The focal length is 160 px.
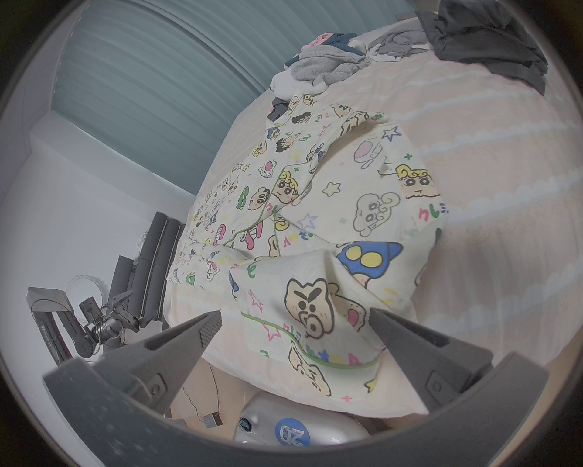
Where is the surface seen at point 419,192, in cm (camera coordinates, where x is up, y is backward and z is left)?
(3.6, -11.2, -11.2)

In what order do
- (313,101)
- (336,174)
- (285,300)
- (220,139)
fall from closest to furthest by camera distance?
(285,300), (336,174), (313,101), (220,139)

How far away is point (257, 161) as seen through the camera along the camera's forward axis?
0.320 meters

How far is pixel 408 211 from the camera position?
11.4 centimetres

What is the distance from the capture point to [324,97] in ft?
0.958

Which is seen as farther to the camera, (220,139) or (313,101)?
(220,139)

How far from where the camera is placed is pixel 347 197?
15.9cm

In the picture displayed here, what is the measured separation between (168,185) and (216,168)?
1725mm

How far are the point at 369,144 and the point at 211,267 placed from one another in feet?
0.987

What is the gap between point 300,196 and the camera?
0.666ft

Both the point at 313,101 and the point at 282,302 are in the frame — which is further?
the point at 313,101

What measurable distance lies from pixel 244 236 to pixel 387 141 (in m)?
0.225

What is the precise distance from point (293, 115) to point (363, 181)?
10.46 inches

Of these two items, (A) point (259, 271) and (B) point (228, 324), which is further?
(B) point (228, 324)

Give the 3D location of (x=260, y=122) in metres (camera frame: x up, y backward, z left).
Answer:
(0.421, -0.520, 0.119)

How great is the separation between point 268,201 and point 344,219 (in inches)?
4.30

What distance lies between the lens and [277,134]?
12.45 inches

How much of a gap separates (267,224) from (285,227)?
3.8 cm

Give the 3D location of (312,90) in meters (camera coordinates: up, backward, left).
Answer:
(0.353, -0.305, -0.054)

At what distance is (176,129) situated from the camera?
1212mm

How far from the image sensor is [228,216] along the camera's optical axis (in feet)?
1.016

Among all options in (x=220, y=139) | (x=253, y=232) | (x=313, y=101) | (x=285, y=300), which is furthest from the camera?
(x=220, y=139)

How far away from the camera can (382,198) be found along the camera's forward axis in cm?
13.1
